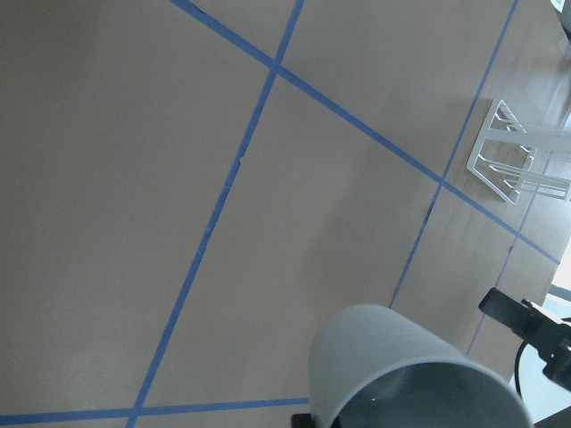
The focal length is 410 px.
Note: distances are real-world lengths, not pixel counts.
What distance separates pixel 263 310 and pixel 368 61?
1.103ft

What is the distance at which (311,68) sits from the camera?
464 millimetres

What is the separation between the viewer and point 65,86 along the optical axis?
12.64 inches

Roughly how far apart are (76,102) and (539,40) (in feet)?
2.691

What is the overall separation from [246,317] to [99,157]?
0.840 ft

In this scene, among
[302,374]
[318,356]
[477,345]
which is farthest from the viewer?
[477,345]

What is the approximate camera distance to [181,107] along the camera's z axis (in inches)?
15.06

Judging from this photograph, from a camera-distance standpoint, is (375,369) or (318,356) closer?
(375,369)

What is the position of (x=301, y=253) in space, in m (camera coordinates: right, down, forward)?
(0.019, 0.048, 0.532)

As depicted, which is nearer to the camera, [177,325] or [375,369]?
[375,369]

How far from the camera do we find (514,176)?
33.52 inches

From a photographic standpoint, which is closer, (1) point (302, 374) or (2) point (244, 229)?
(2) point (244, 229)

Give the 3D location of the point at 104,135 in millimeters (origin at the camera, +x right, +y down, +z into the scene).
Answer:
(-152, -68, 348)

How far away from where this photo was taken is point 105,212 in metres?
0.365

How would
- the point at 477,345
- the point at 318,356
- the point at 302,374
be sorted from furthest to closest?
1. the point at 477,345
2. the point at 302,374
3. the point at 318,356

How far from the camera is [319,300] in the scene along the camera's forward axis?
582mm

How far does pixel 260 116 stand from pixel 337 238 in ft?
0.696

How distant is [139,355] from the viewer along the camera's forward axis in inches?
16.71

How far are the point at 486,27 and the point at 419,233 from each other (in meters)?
0.345

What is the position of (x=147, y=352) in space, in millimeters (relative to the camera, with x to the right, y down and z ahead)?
(-143, 141, 430)

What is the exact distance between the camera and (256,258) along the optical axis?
1.601 feet

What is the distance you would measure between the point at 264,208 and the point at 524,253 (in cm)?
83.0

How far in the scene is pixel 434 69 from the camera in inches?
23.72
